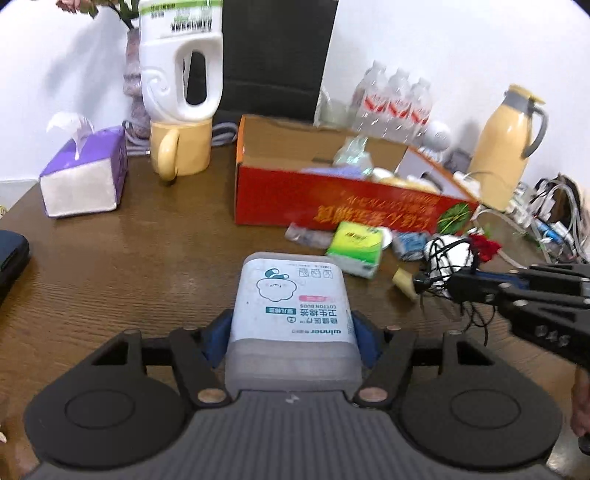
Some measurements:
Depth estimate for the yellow thermos at x=509, y=148, please. Answer in a sentence.

The camera's distance to the yellow thermos at x=509, y=148 comes out to 459 millimetres.

I'd like the distance from the camera to the purple tissue box at x=85, y=174. Answer in a sentence.

As far as I can tell, the purple tissue box at x=85, y=174 is 233 millimetres from the camera.

I want to know how far the yellow mug at x=183, y=150 is from the camera. Answer in a sentence.

The distance from the camera to the yellow mug at x=183, y=150 is 345 millimetres.

I'd like to know the distance between the white jug at x=181, y=63 and the yellow mug at x=183, y=150. Answer in a sentence.

The distance from the white jug at x=181, y=63 to the yellow mug at x=183, y=150 is 125 millimetres.

Give me the range from the camera to the cotton bud box at x=291, y=295. Answer in a sentence.

The distance between the lens and the cotton bud box at x=291, y=295 is 138 millimetres.

depth check: the point at x=502, y=356 vs the point at x=271, y=28, which is farther
Answer in a sentence.

Checking the point at x=502, y=356 against the point at x=271, y=28, the farther from the camera turns out to be the point at x=271, y=28.

Tell me if the tabletop at x=148, y=259 is farther away than the white jug at x=181, y=63.

No.

For this image, is the point at x=216, y=271 less than 100 millimetres away from the camera?

No.

